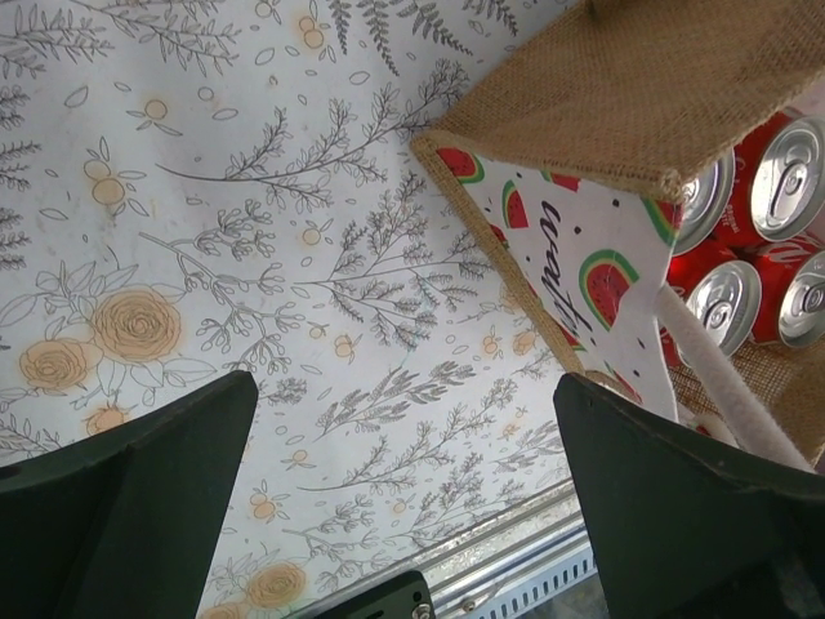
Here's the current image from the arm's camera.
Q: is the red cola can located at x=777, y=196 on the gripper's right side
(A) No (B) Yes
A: B
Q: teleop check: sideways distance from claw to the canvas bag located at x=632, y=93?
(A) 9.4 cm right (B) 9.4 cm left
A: A
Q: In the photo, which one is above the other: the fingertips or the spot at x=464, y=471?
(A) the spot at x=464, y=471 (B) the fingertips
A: B
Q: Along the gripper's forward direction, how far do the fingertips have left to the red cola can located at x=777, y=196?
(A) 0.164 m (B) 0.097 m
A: B
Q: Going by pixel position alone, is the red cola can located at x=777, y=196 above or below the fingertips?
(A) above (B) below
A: A
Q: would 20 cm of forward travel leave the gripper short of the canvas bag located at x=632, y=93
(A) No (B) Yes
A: A
